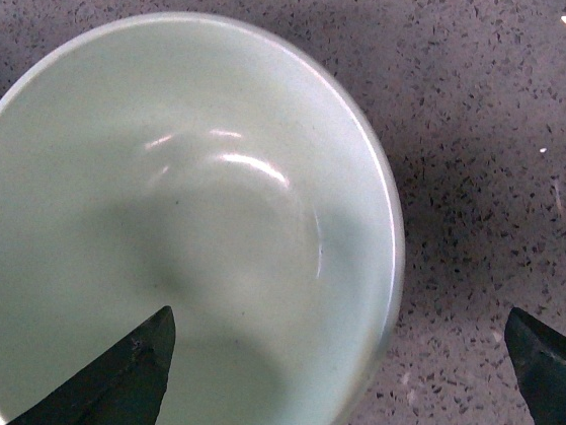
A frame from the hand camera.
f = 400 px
Which of pixel (385, 286) or pixel (265, 225) is the shorter distance from the camera?
pixel (385, 286)
Give me the depth of pixel (2, 398). A rough figure will do.
0.12 metres
Do you think pixel (145, 382) or pixel (149, 0) is closer to the camera?
pixel (145, 382)
how far away is pixel (23, 322) from the camera in this shot
A rough figure will do.
0.13 metres
Distance of pixel (554, 172) from the lens? A rough figure will do.
0.15 metres
Tell me how far it is between pixel (145, 382) and pixel (554, 172). A rough figure will do.
0.15 metres
Report the point-to-point distance between pixel (23, 322) and pixel (265, 225). A rough figure will do.
0.09 metres
